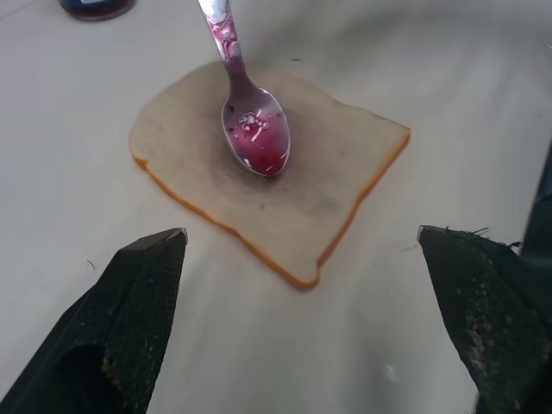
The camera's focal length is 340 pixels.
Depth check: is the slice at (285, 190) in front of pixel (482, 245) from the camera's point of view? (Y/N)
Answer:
N.
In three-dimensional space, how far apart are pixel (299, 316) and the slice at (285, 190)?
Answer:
6.0 centimetres.
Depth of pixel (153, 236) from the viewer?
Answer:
9.1 centimetres.
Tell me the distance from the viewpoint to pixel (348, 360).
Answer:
13.0 centimetres.
